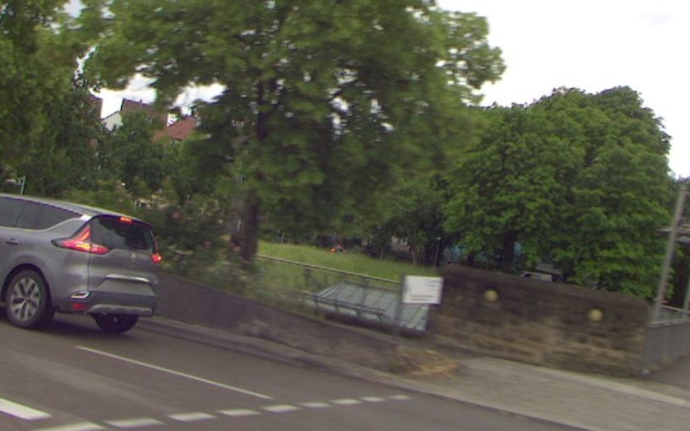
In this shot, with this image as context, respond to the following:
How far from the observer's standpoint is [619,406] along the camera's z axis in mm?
12843

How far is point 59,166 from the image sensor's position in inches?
2369

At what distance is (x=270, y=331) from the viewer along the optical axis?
13.3 metres

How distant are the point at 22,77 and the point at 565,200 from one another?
6111 centimetres

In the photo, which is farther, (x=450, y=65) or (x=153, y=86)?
(x=450, y=65)

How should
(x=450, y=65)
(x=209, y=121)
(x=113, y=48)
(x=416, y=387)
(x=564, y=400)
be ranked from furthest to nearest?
(x=450, y=65), (x=209, y=121), (x=113, y=48), (x=564, y=400), (x=416, y=387)

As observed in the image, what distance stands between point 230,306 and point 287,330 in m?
1.13

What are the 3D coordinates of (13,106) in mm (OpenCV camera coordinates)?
(-8508, -2692, 21781)

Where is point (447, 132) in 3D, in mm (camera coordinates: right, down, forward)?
(1620, -1291, 14097)

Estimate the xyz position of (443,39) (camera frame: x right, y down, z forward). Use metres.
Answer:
(1.49, -2.62, 13.64)

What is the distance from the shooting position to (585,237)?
71.1m

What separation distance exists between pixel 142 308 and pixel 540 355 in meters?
8.09

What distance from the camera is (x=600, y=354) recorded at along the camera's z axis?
16.2m

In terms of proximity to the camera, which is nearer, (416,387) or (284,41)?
(416,387)

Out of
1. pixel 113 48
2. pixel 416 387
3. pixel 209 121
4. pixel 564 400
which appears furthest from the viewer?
pixel 209 121

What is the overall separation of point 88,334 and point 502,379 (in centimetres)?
624

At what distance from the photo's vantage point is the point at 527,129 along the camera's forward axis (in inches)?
2932

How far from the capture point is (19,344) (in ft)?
30.8

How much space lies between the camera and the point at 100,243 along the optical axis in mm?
10536

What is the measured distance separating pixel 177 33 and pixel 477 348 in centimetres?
776

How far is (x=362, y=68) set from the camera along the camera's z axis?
578 inches

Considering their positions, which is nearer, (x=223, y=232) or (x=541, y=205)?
(x=223, y=232)

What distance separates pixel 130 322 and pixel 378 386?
10.9 feet
